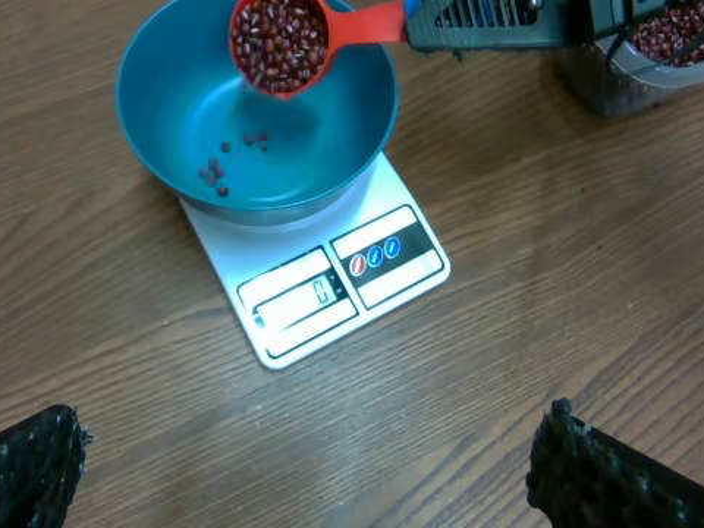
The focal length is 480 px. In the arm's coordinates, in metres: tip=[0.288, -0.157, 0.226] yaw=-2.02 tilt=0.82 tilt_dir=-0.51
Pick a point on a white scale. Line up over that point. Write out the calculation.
White scale: pixel (336, 286)
Going straight down, the gripper lands at: (290, 443)
Gap right in the image ≈ 0.028 m
Gap up in the image ≈ 0.102 m
Image right, in the arm's axes = (cos(yaw), sin(yaw)) = (cos(-2.02), sin(-2.02)) = (-0.434, -0.901)
Image up, in the arm's axes = (-sin(yaw), cos(yaw)) = (0.901, -0.434)
Move = gap right × image right + gap up × image up = 0.028 × (-0.434, -0.901) + 0.102 × (0.901, -0.434) = (0.080, -0.069) m
Goal = tip + move = (0.288, -0.157) + (0.080, -0.069) = (0.368, -0.226) m
Distance to move = √(0.080² + (-0.069)²) = 0.106 m
Lined up before moving (within 0.02 m)? 0.106 ≥ 0.02, so no
